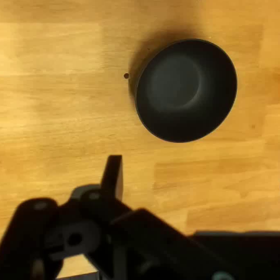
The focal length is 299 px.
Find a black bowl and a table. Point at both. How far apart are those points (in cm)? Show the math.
Black bowl: pixel (180, 92), depth ~ 54.4 cm
Table: pixel (9, 157), depth ~ 53.0 cm
Gap in the image plane ~ 32.6 cm
Depth gap = 54.4 - 53.0 = 1.4 cm
Distance = sqrt(gap in the image plane**2 + depth gap**2) = sqrt(32.6**2 + 1.4**2) = 32.6 cm
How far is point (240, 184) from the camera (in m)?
0.678
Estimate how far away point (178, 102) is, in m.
0.552
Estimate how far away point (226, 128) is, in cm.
60.5
